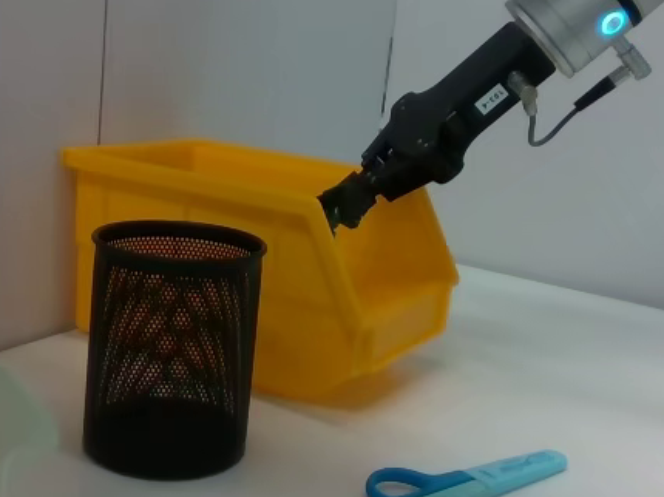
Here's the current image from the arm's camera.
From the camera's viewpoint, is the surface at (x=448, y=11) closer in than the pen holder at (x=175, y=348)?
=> No
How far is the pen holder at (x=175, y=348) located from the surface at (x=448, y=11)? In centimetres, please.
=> Approximately 59.0 cm.
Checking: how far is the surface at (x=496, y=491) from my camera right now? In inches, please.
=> 17.7 in.
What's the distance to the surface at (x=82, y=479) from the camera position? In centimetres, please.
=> I'd estimate 42.2 cm.
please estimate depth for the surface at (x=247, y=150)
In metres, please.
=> Maybe 0.665 m.
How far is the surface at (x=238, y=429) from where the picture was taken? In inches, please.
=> Estimated at 17.8 in.
